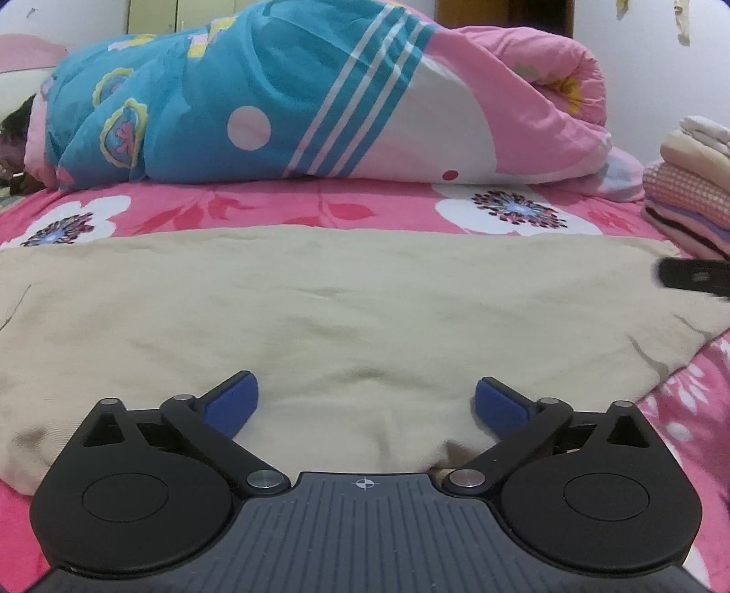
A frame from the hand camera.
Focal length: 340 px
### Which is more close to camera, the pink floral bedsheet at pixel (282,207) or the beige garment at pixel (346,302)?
The closer one is the beige garment.

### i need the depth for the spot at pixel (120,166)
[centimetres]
42.0 cm, roughly.

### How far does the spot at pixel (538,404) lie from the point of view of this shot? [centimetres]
Around 9.3 cm.

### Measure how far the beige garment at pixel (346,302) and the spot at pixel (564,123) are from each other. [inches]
That's roughly 18.4 in.

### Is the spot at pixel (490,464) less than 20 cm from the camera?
yes

